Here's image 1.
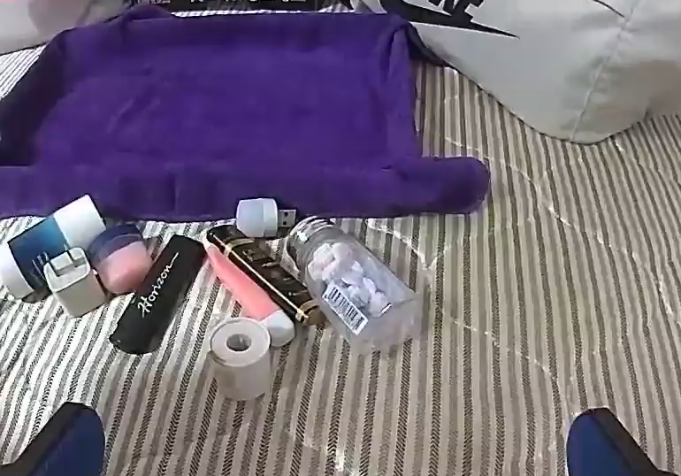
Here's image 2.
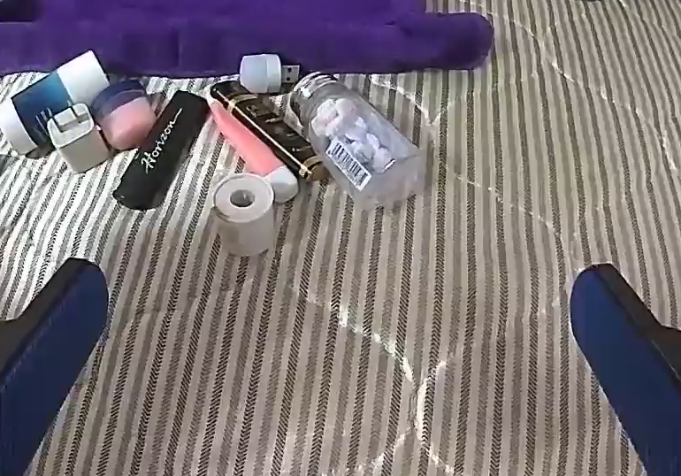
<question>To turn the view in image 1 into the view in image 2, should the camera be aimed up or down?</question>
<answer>down</answer>
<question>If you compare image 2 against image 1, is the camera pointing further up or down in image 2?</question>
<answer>down</answer>
